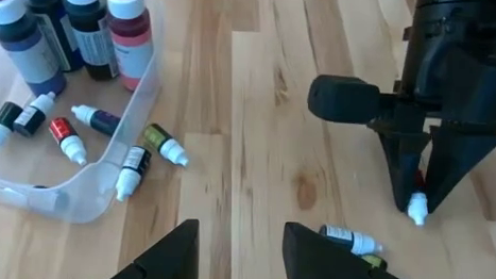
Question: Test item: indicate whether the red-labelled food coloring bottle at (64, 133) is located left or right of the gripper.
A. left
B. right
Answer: A. left

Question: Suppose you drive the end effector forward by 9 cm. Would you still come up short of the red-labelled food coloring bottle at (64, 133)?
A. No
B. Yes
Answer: B. Yes

